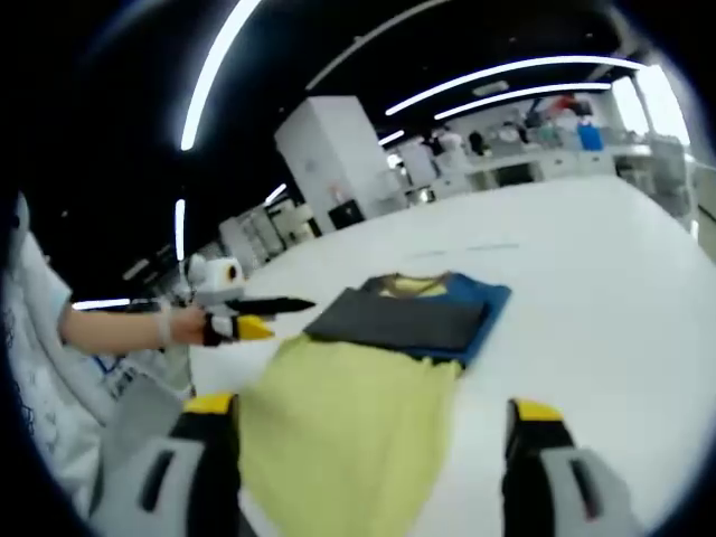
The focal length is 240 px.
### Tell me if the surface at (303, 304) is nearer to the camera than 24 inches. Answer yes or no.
yes

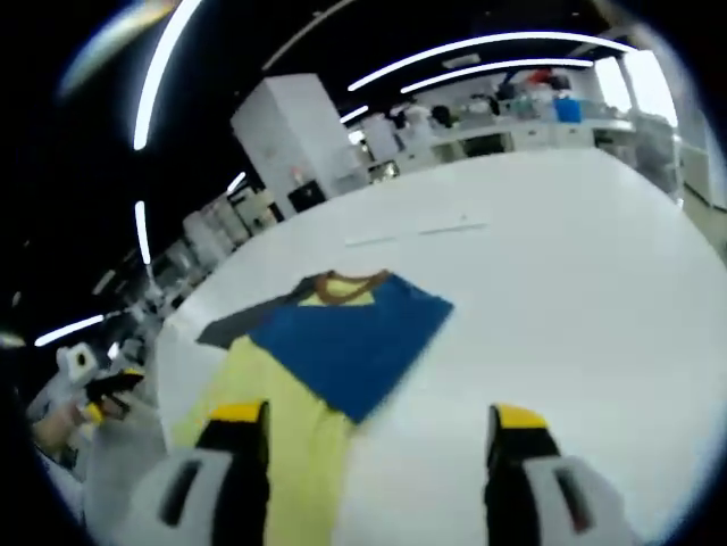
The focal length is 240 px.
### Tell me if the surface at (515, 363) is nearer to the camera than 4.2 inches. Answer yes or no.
no

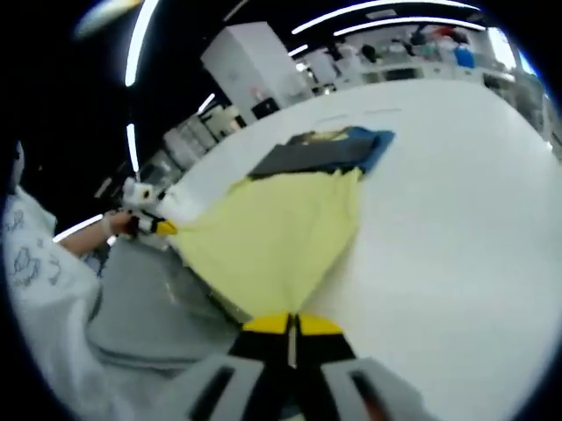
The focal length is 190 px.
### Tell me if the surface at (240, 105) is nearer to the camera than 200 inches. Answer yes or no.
yes

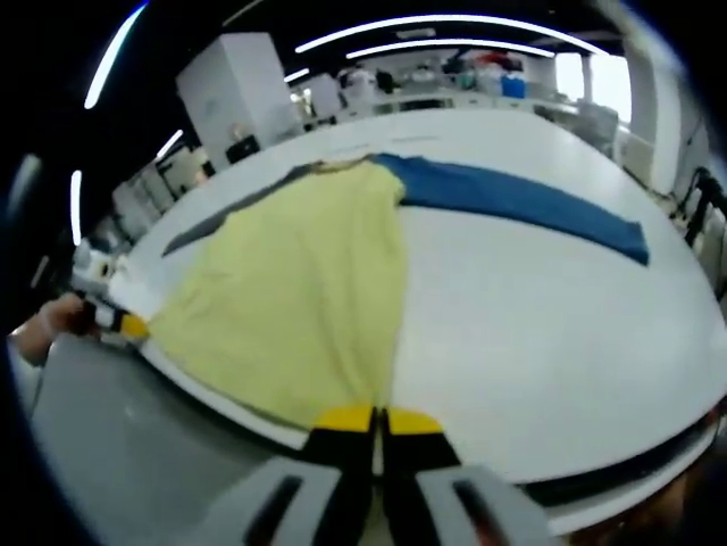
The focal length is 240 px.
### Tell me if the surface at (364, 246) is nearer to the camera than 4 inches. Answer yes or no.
no

